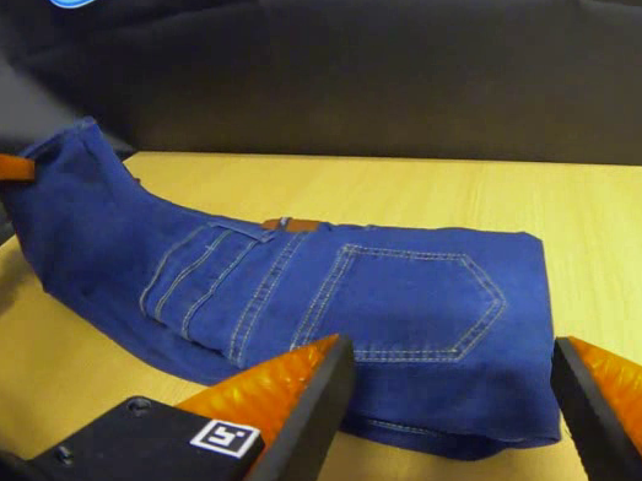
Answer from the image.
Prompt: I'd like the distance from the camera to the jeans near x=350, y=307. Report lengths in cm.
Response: Depth: 27.5 centimeters.

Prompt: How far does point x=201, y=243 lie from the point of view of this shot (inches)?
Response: Its depth is about 13.7 inches.

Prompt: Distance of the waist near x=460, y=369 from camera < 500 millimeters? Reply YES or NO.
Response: YES.

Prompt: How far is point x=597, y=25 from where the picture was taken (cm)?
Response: 26.6 centimeters, roughly.

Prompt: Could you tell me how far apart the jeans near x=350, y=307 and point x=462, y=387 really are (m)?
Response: Around 0.100 meters.

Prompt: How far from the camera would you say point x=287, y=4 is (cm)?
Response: Roughly 38.4 centimeters.

